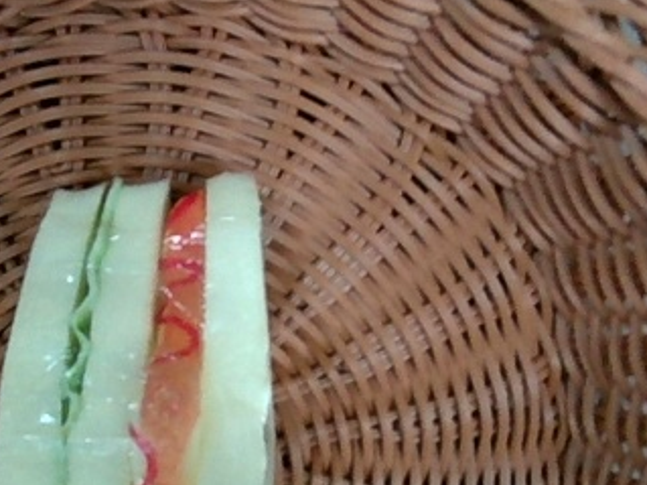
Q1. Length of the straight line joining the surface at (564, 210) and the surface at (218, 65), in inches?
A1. Estimated: 3 inches.

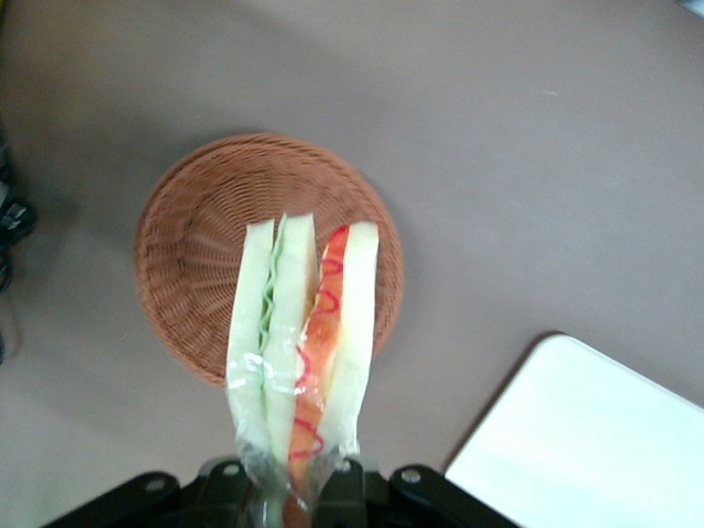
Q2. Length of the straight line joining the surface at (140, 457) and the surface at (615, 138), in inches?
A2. Estimated: 28 inches.

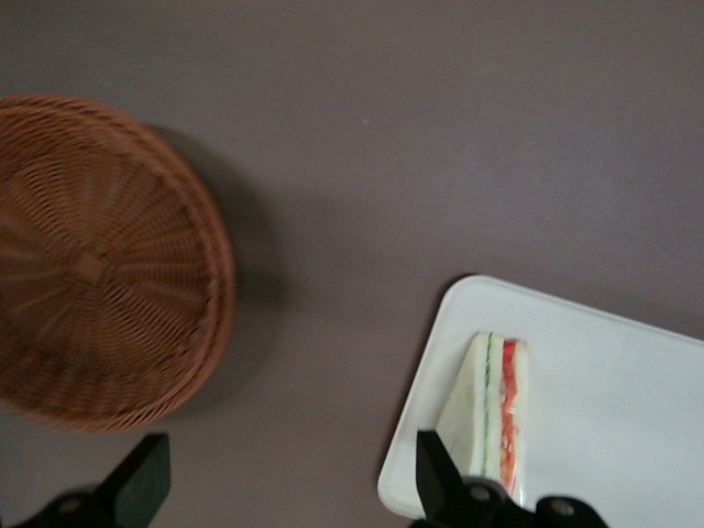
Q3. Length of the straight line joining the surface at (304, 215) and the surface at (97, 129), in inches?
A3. Estimated: 7 inches.

